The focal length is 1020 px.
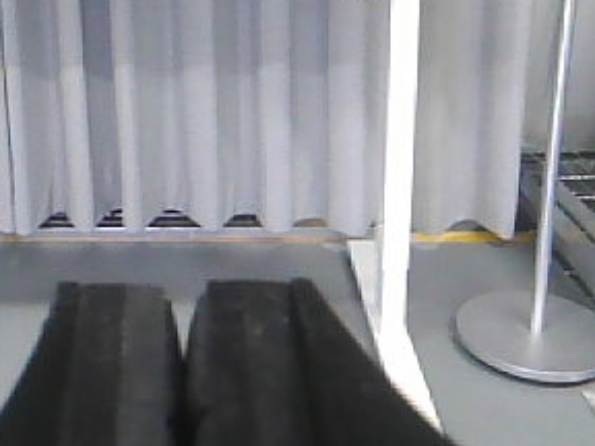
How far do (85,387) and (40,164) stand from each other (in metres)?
2.145

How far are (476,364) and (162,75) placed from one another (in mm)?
837

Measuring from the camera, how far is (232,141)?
7.209 feet

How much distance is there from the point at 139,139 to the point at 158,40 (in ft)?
0.718

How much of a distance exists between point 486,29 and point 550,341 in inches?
25.54

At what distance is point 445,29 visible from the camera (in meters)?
2.112

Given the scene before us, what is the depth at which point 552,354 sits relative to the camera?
6.155ft

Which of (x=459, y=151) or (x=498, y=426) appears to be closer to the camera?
(x=498, y=426)

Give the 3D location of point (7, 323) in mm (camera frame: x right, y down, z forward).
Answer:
(-548, 191, 1921)

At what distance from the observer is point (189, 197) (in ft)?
7.366

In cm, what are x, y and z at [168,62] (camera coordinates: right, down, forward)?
(-26.9, -33.3, 209.9)

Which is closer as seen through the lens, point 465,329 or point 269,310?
point 269,310

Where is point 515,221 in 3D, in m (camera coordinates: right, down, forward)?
(0.470, -0.007, 2.314)

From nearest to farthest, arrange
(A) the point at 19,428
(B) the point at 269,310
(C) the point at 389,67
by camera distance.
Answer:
(A) the point at 19,428, (B) the point at 269,310, (C) the point at 389,67

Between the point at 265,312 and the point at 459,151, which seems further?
the point at 459,151

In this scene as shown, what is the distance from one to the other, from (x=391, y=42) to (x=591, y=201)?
2.001ft

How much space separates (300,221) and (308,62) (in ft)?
1.228

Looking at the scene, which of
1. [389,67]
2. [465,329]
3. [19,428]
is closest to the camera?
[19,428]

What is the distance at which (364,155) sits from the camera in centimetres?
219.3

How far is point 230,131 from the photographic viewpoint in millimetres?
2183

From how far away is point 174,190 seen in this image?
7.387 ft

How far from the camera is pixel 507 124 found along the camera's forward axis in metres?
2.180

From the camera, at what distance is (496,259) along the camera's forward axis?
222.8cm
